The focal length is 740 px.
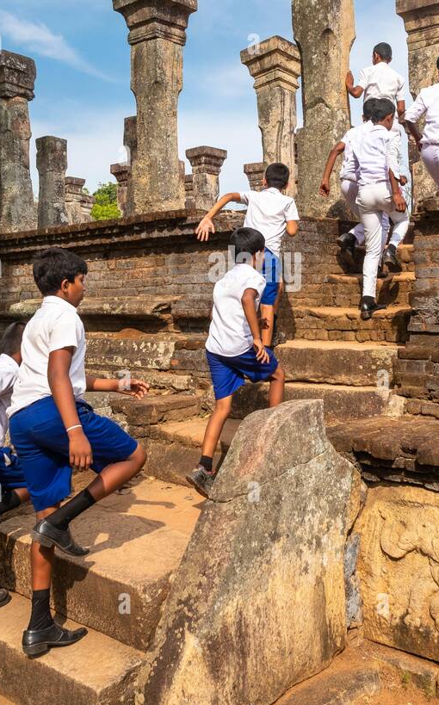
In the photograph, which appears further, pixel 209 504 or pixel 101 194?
pixel 101 194

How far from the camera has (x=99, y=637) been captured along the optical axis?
11.1ft

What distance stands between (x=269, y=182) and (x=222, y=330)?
1.59m

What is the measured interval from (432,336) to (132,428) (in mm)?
2201

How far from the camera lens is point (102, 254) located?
701 centimetres

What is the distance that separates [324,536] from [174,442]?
66.7 inches

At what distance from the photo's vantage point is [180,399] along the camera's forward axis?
5.55 meters

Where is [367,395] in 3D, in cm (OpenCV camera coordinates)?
(89, 26, 445)

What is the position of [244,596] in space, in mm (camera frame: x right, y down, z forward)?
(105, 1016, 3143)

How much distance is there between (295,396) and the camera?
483cm

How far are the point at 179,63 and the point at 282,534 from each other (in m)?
5.93

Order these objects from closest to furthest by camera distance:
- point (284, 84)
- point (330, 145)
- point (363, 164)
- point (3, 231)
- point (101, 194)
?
point (363, 164) → point (330, 145) → point (3, 231) → point (284, 84) → point (101, 194)

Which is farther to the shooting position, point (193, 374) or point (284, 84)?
point (284, 84)

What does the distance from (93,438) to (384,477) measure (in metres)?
1.55

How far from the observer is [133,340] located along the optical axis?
6328 millimetres

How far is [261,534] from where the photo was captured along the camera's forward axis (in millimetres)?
3249

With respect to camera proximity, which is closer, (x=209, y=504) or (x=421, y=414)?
(x=209, y=504)

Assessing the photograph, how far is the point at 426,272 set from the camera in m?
4.43

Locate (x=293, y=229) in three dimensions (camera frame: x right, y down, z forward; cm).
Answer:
(52, -88, 518)

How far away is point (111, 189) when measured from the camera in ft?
111

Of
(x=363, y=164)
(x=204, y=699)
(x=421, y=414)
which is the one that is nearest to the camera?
(x=204, y=699)

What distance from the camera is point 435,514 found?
3.75 metres

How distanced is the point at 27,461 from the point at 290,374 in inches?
89.2
